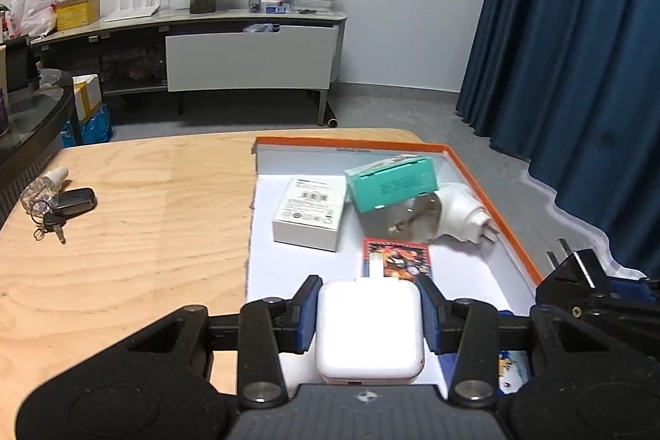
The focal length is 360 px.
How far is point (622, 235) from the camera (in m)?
0.97
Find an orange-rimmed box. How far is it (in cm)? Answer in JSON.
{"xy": [486, 201], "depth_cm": 34.4}
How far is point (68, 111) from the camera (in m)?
0.41
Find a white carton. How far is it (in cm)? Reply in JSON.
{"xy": [310, 212], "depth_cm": 31.7}
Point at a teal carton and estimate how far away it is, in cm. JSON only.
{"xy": [393, 183], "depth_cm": 29.5}
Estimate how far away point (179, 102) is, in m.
1.34
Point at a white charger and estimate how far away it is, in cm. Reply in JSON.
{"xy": [369, 335], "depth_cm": 11.6}
